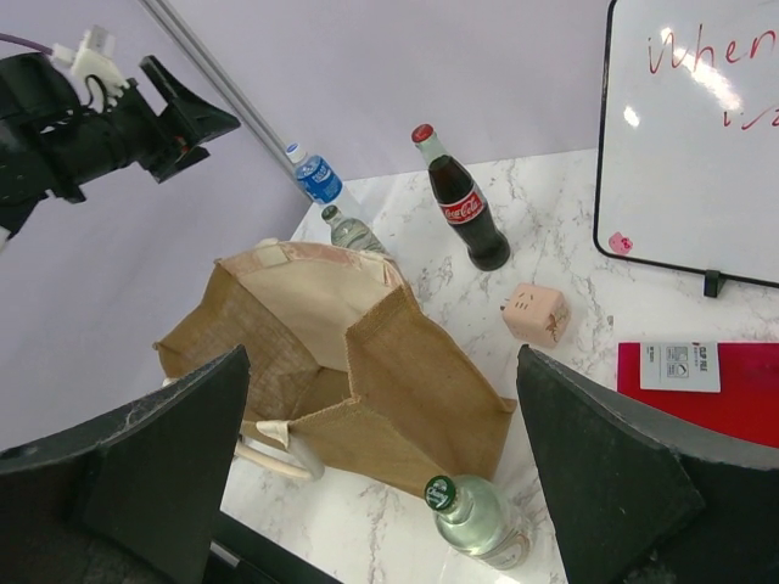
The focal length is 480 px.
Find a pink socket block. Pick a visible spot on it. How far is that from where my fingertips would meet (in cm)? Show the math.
Where the fingertips would meet: pixel (381, 359), depth ≈ 14.9 cm
Pink socket block: pixel (537, 315), depth ≈ 55.7 cm
Ahead = object depth − fingertip depth = 55.7 − 14.9 = 40.8 cm
Right of the fingertips ≈ 17.8 cm
Down from the fingertips ≈ 0.6 cm
Total distance = √(ahead² + right² + down²) = √(40.8² + 17.8² + 0.6²) = 44.5 cm
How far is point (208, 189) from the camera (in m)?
0.960
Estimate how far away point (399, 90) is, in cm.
81.6
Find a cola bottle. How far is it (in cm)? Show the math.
Pixel: (460, 200)
Edge pixels: (440, 207), (477, 187)
Span in pixels = √((477 − 440)² + (207 − 187)²) = 42 px
Physical span ≈ 5.5 cm
Distance from the camera = focal length × physical span ÷ span in pixels = 480 × 5.5 ÷ 42 = 62.9 cm
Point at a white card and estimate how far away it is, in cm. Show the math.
Pixel: (672, 365)
Edge pixels: (680, 343), (680, 391)
Span in pixels = 391 − 343 = 48 px
Physical span ≈ 5.1 cm
Distance from the camera = focal length × physical span ÷ span in pixels = 480 × 5.1 ÷ 48 = 51.0 cm
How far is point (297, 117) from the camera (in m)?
0.976
